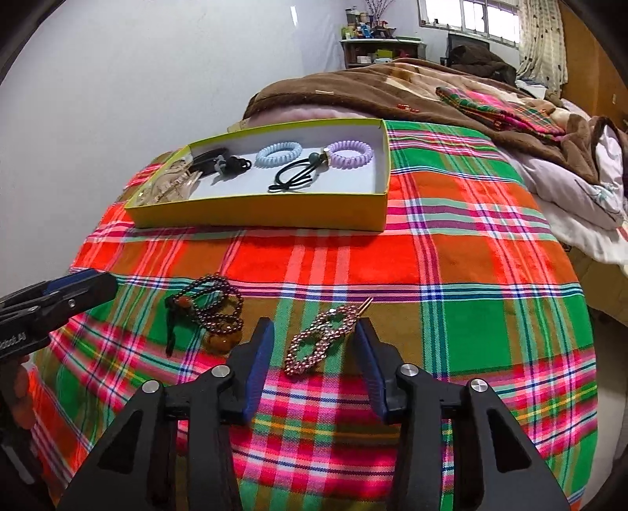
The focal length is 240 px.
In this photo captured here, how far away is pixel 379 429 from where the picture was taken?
3.59 inches

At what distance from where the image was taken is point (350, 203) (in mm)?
151

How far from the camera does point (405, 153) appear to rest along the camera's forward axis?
0.756 feet

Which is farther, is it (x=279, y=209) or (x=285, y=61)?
(x=285, y=61)

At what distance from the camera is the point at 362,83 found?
46.6 cm

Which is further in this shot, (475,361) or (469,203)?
(469,203)

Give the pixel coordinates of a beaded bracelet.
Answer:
(216,311)

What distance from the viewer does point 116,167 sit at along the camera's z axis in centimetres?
65.2

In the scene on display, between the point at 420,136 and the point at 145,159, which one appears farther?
the point at 145,159

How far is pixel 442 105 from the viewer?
441 mm

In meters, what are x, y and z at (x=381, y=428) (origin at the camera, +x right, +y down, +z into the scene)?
(0.032, 0.077, 0.091)

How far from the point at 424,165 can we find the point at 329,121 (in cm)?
11.8

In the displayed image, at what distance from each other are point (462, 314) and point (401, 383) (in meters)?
0.073

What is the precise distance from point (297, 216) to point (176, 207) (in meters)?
0.114

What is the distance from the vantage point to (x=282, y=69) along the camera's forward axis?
1.166 metres

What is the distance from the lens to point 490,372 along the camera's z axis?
0.307 feet

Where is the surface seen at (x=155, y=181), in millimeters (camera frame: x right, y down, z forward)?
(-184, -97, 228)

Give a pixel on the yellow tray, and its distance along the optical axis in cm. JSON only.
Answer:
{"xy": [275, 214], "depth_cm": 17.4}

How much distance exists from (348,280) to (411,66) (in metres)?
1.149
